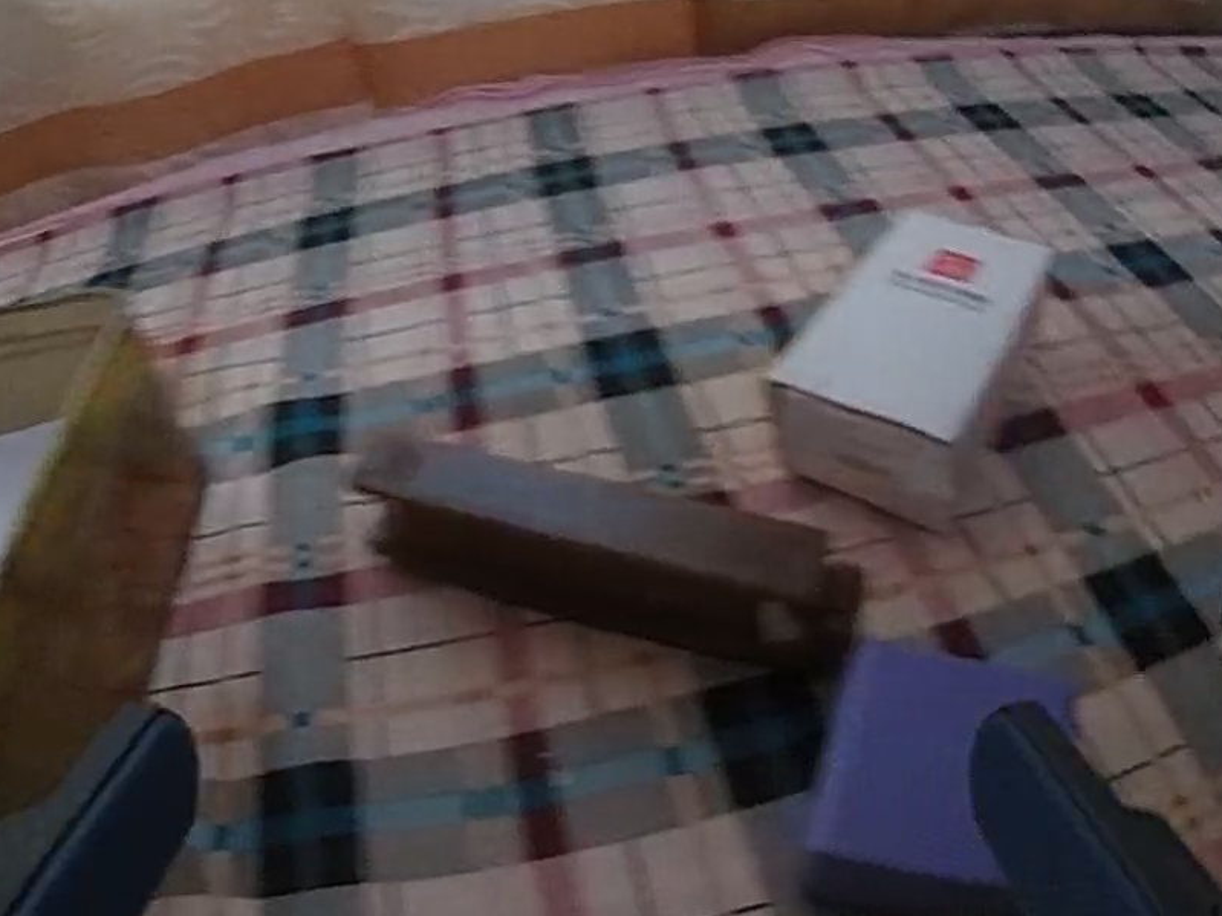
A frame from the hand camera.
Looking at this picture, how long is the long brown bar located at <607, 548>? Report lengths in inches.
3.8
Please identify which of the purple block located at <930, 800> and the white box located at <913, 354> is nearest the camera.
purple block
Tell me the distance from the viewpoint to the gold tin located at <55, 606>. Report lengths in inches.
5.7
